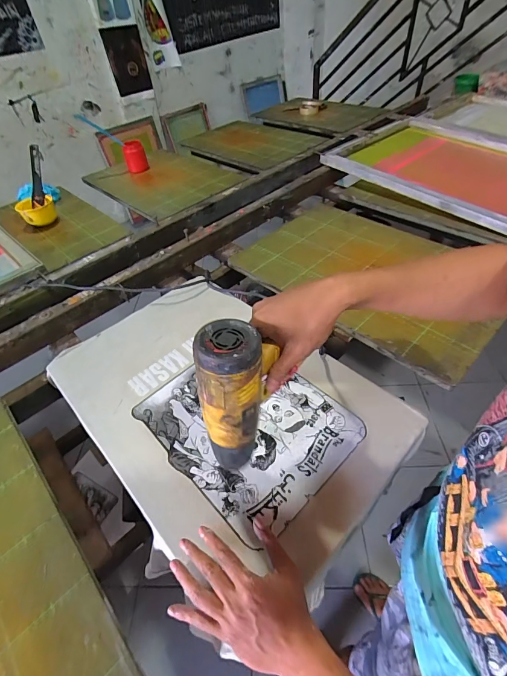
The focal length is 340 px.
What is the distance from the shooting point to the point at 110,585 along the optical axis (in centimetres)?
116.0

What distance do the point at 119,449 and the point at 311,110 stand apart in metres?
1.811

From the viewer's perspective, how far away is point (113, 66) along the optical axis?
2149mm

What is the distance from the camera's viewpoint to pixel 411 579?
46.7 cm

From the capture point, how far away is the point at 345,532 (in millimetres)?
439

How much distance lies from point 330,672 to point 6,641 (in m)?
0.365

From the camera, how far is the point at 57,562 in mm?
442

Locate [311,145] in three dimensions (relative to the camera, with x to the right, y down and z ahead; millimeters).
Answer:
(235, -776, 1368)

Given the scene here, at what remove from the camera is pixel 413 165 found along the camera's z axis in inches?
45.90

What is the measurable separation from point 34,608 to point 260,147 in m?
1.542

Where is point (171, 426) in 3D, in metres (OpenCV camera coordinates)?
(-0.138, 0.148, 0.566)

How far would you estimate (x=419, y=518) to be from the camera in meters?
0.494

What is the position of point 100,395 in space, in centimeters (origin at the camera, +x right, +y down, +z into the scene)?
(-28.1, 10.6, 62.3)

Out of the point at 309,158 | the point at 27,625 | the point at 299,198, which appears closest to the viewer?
the point at 27,625

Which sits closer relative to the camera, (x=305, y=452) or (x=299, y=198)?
(x=305, y=452)

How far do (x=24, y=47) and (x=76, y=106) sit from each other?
1.126ft

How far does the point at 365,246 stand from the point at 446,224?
0.259m

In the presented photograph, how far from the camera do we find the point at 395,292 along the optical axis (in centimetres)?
37.9

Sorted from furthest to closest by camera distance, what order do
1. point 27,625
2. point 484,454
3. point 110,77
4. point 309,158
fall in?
point 110,77, point 309,158, point 27,625, point 484,454

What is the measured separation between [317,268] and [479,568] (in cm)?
66.6

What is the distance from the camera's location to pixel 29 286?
798mm

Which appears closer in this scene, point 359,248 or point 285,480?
point 285,480

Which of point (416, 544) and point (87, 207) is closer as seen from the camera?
point (416, 544)
